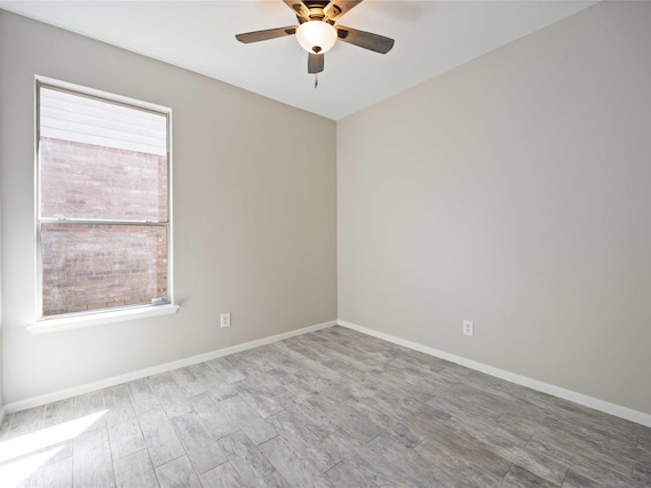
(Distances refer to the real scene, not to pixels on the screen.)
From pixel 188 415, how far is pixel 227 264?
1391 mm

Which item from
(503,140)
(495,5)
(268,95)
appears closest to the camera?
(495,5)

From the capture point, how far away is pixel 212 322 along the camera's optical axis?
298 centimetres

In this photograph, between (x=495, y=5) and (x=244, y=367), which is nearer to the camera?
(x=495, y=5)

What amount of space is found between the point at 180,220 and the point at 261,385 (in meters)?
1.59

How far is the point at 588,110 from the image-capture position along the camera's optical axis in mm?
2028

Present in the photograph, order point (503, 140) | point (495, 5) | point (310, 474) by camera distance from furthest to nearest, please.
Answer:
point (503, 140) → point (495, 5) → point (310, 474)

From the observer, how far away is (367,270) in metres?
3.66

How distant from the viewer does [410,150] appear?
315 centimetres

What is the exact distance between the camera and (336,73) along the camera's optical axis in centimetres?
286

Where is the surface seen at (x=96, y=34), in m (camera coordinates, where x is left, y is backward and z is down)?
(1.72, -2.34, -1.58)

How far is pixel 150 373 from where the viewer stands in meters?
2.63

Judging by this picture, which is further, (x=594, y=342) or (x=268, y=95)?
(x=268, y=95)

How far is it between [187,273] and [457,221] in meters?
2.52

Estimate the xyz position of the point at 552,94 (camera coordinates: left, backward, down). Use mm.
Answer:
(-1656, -2184, -1094)

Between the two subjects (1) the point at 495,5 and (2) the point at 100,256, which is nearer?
(1) the point at 495,5

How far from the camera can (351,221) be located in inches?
151

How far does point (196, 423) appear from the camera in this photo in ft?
6.41

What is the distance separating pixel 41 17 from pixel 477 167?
11.3 feet

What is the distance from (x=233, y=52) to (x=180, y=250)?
176cm

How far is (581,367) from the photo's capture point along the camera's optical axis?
2.08 metres

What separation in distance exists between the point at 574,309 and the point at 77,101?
13.1 ft

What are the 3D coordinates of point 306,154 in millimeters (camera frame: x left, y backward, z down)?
(229, -3696, -1080)
